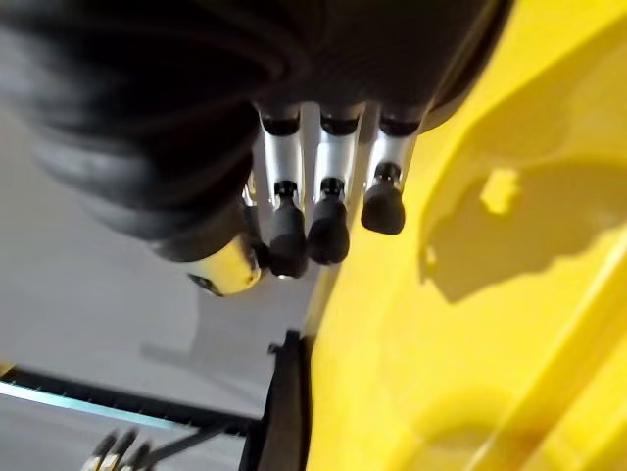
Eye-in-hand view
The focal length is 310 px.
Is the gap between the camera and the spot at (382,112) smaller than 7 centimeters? no
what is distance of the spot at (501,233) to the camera 11.7 centimeters
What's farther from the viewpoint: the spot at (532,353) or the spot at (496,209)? the spot at (496,209)
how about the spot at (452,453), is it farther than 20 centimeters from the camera no
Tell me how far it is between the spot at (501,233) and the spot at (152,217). 11.9 centimeters
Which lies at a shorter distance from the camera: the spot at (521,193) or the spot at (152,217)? the spot at (152,217)
